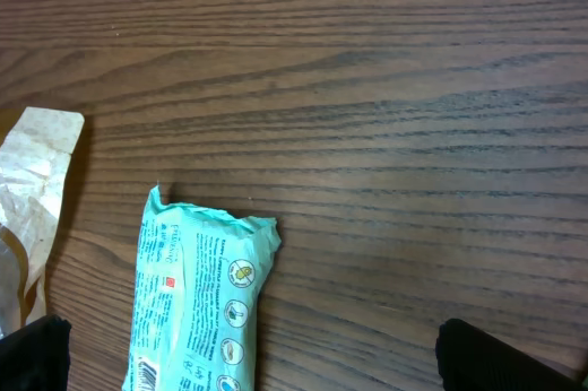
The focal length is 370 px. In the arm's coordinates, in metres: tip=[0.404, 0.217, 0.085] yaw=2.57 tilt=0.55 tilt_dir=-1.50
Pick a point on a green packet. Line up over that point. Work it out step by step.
Green packet: at (206, 250)
Where the gripper would land: (327, 273)
Error right in the picture ~ -0.053 m
Error up in the picture ~ 0.011 m
Picture right, in the arm's axes = (cos(yaw), sin(yaw)) = (cos(2.57), sin(2.57)) = (-0.841, 0.541)
Picture up, in the arm's axes = (-sin(yaw), cos(yaw)) = (-0.541, -0.841)
Move = error right * picture right + error up * picture up = -0.053 * (-0.841, 0.541) + 0.011 * (-0.541, -0.841) = (0.039, -0.038) m
Goal = tip + move = (0.404, 0.217) + (0.039, -0.038) = (0.443, 0.179) m
Distance to move = sqrt(0.039**2 + (-0.038)**2) = 0.054 m
Lined up already (within 0.02 m)? 0.054 >= 0.02, so no
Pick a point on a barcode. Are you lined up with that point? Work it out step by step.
Barcode: at (146, 380)
Where the gripper would land: (327, 273)
Error right in the picture ~ -0.092 m
Error up in the picture ~ -0.059 m
Picture right, in the arm's axes = (cos(yaw), sin(yaw)) = (cos(2.57), sin(2.57)) = (-0.841, 0.541)
Picture up, in the arm's axes = (-sin(yaw), cos(yaw)) = (-0.541, -0.841)
Move = error right * picture right + error up * picture up = -0.092 * (-0.841, 0.541) + (-0.059) * (-0.541, -0.841) = (0.109, 0.000) m
Goal = tip + move = (0.404, 0.217) + (0.109, 0.000) = (0.513, 0.217) m
Distance to move = sqrt(0.109**2 + 0.000**2) = 0.109 m
Lined up (within 0.02 m)? 0.109 >= 0.02, so no
